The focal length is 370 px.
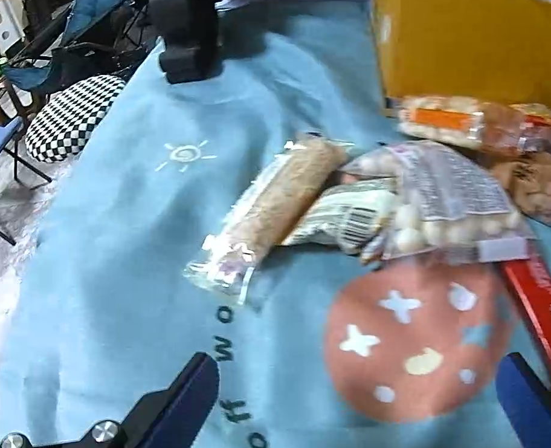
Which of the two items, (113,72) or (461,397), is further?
(113,72)

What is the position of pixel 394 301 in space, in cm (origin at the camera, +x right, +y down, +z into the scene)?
(6.0, 4.0, 18.1)

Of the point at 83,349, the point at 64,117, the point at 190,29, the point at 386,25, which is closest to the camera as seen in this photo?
the point at 83,349

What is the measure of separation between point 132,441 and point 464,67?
276 millimetres

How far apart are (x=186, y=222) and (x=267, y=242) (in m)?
0.058

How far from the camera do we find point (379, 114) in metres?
0.268

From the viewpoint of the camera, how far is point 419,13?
0.199 metres

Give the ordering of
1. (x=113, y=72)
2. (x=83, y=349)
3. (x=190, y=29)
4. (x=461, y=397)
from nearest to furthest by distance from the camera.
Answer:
(x=461, y=397)
(x=83, y=349)
(x=190, y=29)
(x=113, y=72)

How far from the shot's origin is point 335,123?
26.6 cm

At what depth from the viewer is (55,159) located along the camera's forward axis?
812 millimetres

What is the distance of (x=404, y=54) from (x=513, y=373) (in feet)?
0.706

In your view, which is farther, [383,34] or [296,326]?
[383,34]

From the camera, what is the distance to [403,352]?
163 mm

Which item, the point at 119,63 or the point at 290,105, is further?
the point at 119,63

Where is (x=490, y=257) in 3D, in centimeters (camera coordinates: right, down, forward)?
(10.6, 1.6, 16.2)

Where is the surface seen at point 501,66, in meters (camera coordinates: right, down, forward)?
(0.154, -0.118, 0.212)

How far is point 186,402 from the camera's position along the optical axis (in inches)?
3.62

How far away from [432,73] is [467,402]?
0.215 m

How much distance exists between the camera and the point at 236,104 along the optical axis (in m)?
0.299

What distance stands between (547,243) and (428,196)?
10.1 cm

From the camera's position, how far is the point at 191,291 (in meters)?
0.196

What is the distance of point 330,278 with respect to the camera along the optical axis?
19.4cm

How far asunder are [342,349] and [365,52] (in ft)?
0.939
